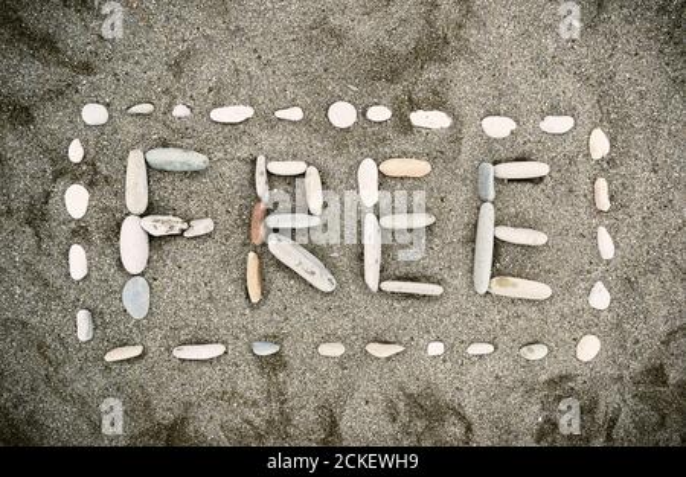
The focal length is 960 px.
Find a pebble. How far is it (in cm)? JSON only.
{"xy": [484, 247], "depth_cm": 75.1}
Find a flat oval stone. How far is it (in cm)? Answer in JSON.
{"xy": [136, 183], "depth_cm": 74.4}
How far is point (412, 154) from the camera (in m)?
0.76
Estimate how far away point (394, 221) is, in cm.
75.3
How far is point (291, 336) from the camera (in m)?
0.76
